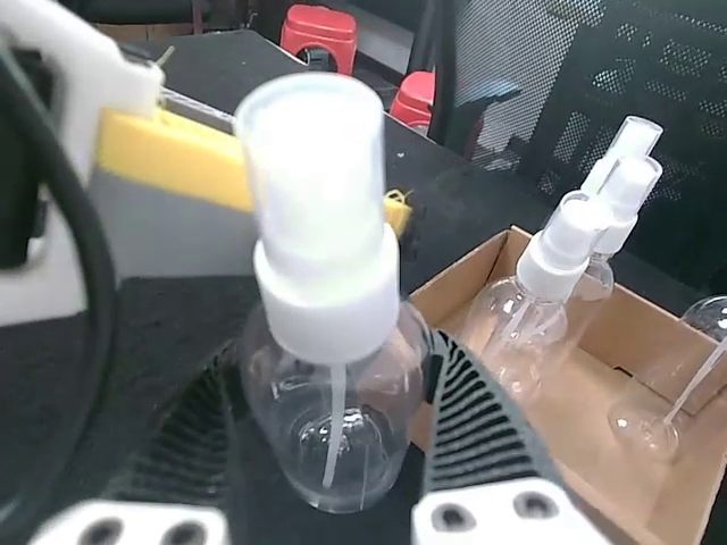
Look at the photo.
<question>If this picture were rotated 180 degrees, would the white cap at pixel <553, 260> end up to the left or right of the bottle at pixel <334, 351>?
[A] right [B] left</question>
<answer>B</answer>
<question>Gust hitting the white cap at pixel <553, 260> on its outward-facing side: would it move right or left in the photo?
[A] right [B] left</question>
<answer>B</answer>
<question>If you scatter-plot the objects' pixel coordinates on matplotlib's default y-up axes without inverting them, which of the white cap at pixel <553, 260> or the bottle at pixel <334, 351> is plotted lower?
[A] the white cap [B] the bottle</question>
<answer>A</answer>
